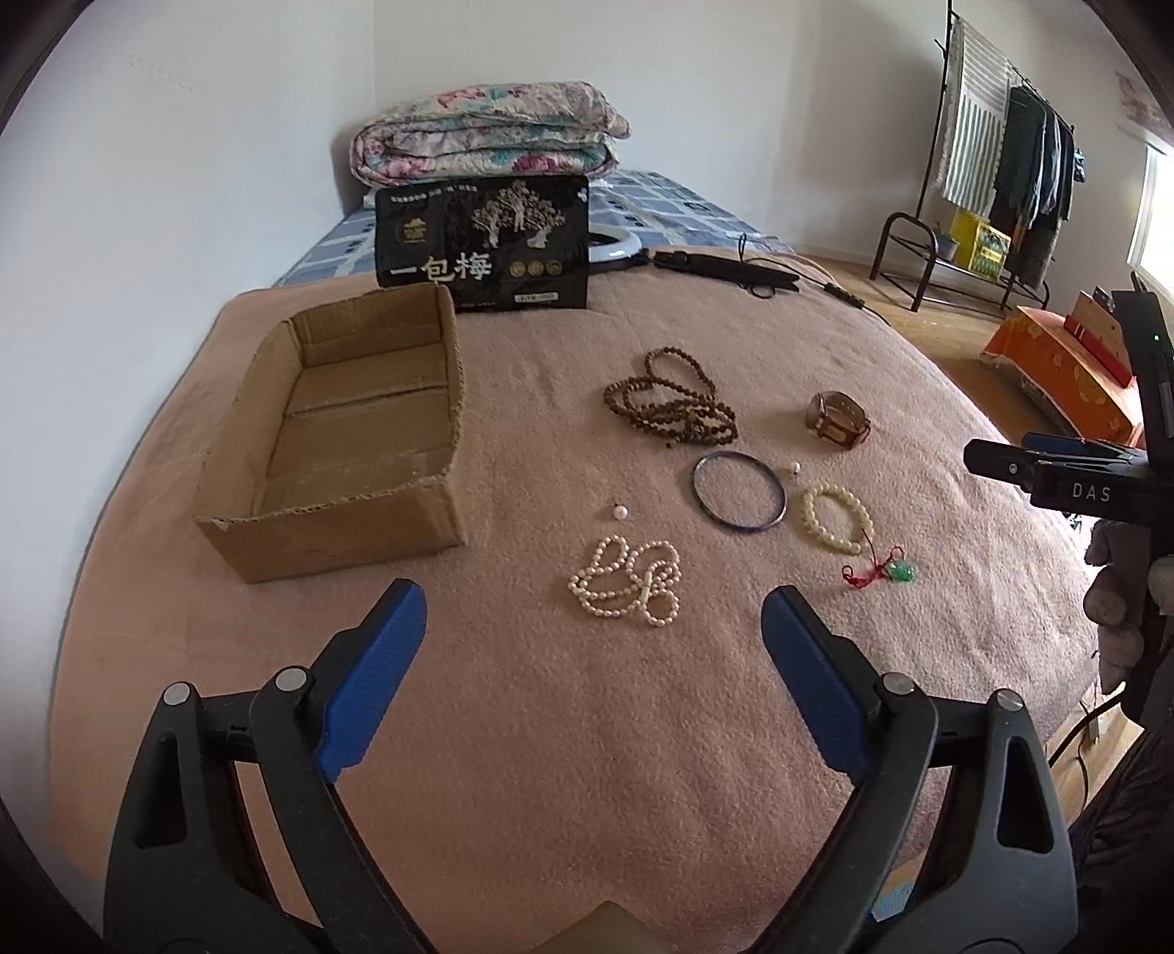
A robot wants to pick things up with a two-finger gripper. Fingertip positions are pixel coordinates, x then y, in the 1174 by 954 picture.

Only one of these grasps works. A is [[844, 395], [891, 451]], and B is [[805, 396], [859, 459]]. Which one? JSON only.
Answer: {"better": "B", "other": "misses"}

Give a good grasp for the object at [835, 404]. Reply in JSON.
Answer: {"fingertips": [[798, 402], [875, 445]]}

